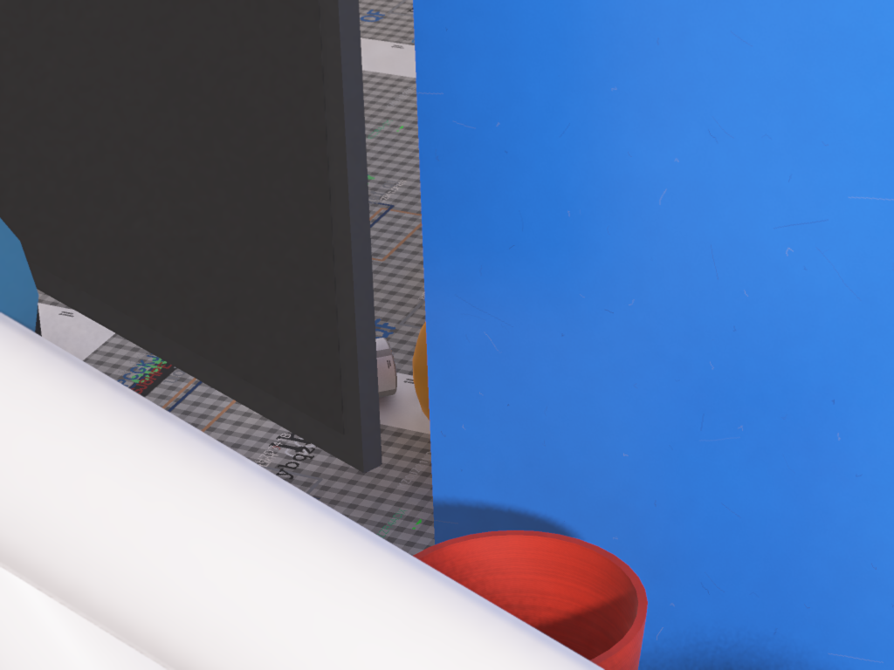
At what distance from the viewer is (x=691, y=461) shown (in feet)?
2.907

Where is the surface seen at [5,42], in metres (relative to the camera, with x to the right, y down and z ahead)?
(-0.159, -0.105, 0.946)

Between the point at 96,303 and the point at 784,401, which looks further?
the point at 96,303

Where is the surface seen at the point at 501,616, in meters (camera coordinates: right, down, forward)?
(0.012, 0.064, 0.598)

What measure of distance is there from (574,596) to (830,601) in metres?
0.085

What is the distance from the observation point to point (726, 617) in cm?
90.6

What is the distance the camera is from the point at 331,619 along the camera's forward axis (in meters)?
0.583

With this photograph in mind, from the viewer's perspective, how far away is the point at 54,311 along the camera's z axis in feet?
4.131

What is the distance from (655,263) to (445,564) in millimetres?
122

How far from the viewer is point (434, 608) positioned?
589 millimetres

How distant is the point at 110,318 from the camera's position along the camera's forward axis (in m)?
0.958

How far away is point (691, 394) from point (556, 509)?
82 millimetres

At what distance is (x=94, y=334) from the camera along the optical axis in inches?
48.71

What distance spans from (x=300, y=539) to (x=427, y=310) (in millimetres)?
338

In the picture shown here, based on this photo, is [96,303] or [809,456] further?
[96,303]

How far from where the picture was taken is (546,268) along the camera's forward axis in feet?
2.910

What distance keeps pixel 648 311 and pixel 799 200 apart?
0.075m

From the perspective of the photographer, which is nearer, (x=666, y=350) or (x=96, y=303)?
(x=666, y=350)

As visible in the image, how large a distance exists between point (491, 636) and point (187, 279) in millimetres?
346

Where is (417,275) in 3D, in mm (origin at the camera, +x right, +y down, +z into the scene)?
(-14, -29, 1281)

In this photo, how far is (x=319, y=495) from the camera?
3.616ft
